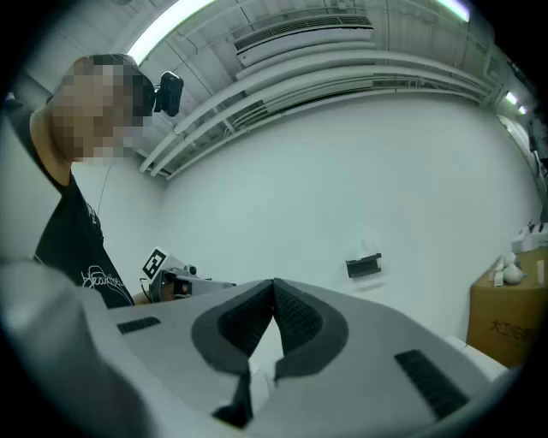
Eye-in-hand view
- From where this photo was taken, how far away is the spot at pixel (178, 162)?
- 168.2cm.
- How distant is the spot at pixel (244, 252) from the spot at pixel (234, 175)?
- 69.1cm.
- depth from camera for the spot at pixel (244, 252)
- 85.0cm.
- Is it more than 52cm from the camera to the spot at pixel (298, 208)? Reply YES or NO.
- YES.
- Report the depth value at the spot at pixel (366, 207).
- 66.4cm.
- Judging from the image, how far is the spot at pixel (366, 207) from the spot at pixel (298, 208)?
- 41.0cm.
- What's the depth to the spot at pixel (234, 139)?
- 131.5cm.
